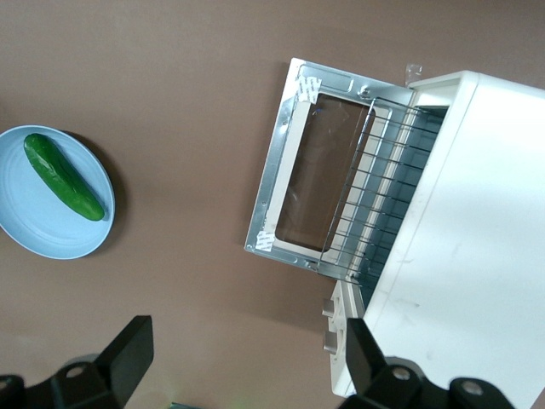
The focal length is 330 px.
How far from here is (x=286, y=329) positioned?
59.4 cm

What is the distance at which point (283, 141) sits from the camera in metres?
0.462

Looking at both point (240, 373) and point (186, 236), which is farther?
point (240, 373)

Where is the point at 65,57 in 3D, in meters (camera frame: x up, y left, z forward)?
(0.220, 0.314, 0.485)

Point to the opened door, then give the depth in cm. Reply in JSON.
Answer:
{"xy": [319, 182], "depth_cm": 51.0}

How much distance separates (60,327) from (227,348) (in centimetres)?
33.7

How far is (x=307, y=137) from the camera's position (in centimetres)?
49.1

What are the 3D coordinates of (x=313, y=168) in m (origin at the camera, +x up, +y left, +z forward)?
(0.056, -0.057, 0.504)

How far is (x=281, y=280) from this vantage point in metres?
0.566

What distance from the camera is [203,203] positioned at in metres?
0.536

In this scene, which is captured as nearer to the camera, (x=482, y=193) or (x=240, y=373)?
(x=482, y=193)

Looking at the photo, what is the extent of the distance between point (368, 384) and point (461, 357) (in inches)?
11.96

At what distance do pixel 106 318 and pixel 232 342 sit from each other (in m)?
0.247

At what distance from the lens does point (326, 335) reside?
422mm

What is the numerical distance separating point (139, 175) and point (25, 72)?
225 mm

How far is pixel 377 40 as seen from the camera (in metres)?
0.442

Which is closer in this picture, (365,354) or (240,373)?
(365,354)

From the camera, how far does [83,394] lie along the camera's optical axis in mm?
81
